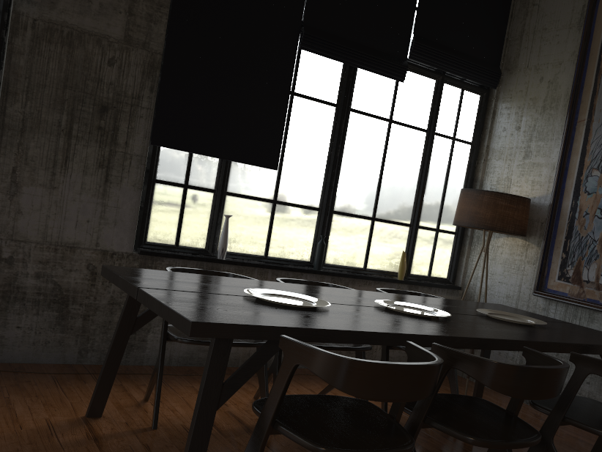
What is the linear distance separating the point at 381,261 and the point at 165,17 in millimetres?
3231

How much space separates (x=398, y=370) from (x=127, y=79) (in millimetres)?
3685

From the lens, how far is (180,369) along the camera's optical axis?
570 cm

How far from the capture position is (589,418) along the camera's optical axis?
12.8 ft

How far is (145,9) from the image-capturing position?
5361 millimetres

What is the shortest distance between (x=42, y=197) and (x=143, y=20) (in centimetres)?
163

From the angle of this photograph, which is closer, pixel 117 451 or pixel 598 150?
pixel 117 451

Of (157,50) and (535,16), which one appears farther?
(535,16)

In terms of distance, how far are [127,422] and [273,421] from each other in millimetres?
1738

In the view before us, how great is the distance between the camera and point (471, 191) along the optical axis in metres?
6.49

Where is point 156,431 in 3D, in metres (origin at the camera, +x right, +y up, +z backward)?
(-0.93, -1.32, -4.13)

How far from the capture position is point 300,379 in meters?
6.02

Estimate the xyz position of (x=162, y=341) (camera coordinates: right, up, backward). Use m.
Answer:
(-0.92, -0.77, -4.33)

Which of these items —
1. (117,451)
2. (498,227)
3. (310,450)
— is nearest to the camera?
(310,450)

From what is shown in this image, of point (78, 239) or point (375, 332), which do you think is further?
point (78, 239)

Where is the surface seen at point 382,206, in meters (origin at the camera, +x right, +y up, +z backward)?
(0.87, 0.21, -6.88)

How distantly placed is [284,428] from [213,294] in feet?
3.44

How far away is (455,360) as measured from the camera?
321cm

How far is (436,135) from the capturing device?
7133mm

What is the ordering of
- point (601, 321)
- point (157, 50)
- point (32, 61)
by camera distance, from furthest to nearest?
1. point (601, 321)
2. point (157, 50)
3. point (32, 61)

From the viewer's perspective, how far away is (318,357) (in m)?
2.69

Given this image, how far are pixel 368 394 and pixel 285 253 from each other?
3.76 m

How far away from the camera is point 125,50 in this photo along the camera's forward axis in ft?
17.4
